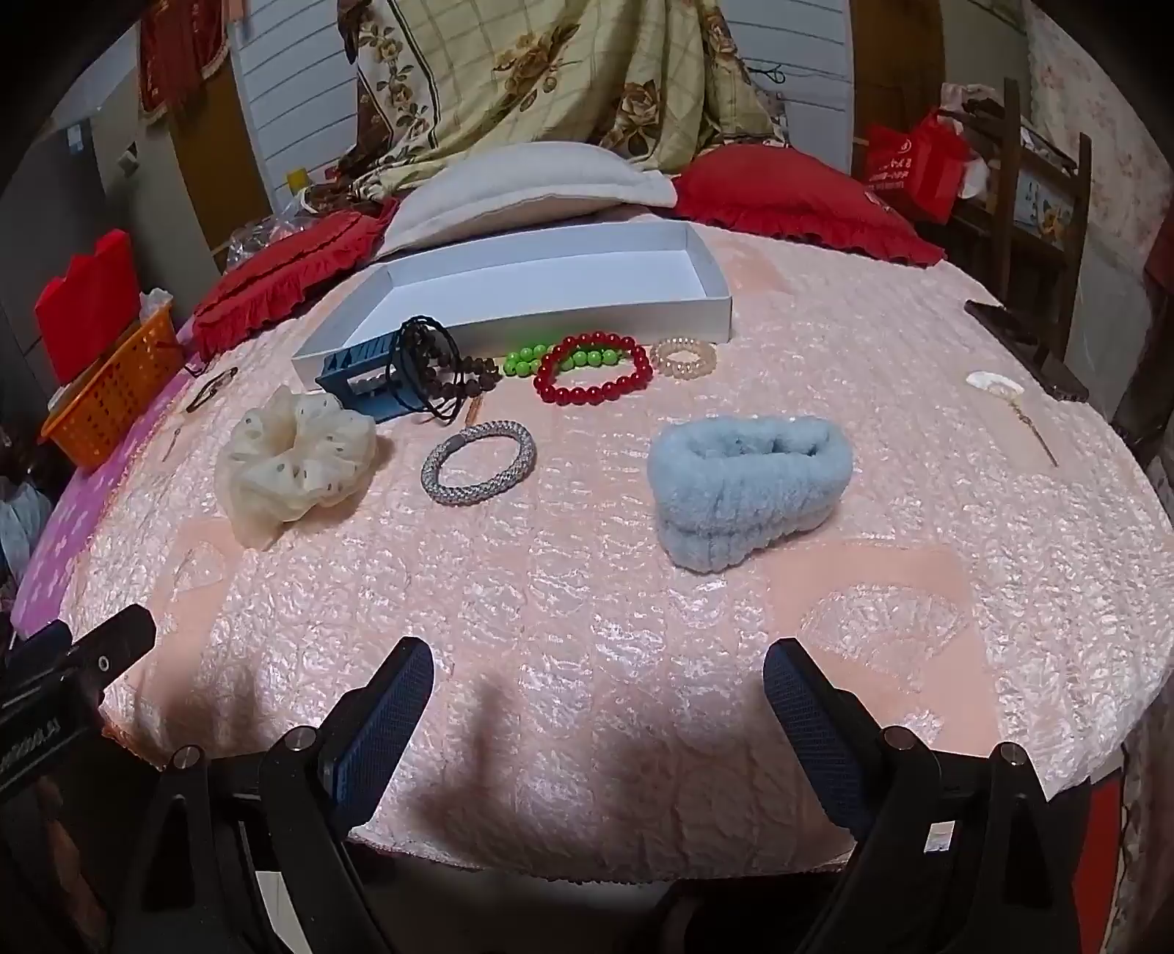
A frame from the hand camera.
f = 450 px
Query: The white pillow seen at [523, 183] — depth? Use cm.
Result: 44.7 centimetres.
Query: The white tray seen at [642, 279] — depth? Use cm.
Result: 35.2 centimetres.
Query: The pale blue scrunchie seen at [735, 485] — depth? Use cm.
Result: 14.5 centimetres.
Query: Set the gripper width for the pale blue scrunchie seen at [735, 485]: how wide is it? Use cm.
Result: 5.0 centimetres.
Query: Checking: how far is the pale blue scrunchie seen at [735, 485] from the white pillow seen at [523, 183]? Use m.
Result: 0.526 metres.
